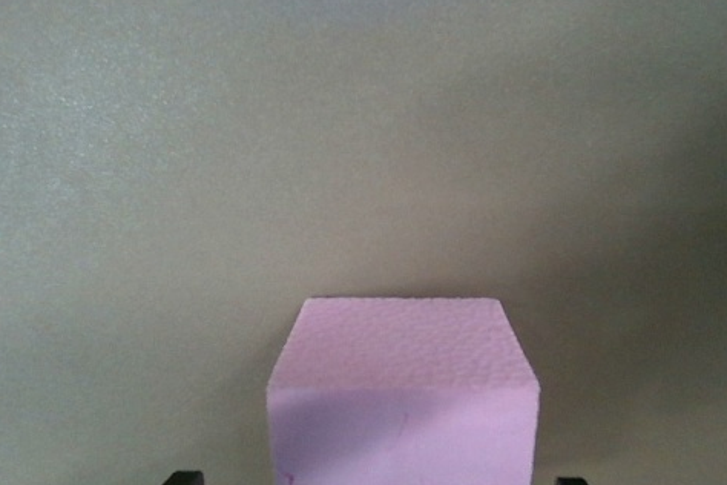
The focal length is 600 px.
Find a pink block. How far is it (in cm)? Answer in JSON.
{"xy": [404, 399], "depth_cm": 12.8}
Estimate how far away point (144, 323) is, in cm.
18.4
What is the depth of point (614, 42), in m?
0.165
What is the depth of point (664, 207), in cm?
17.8
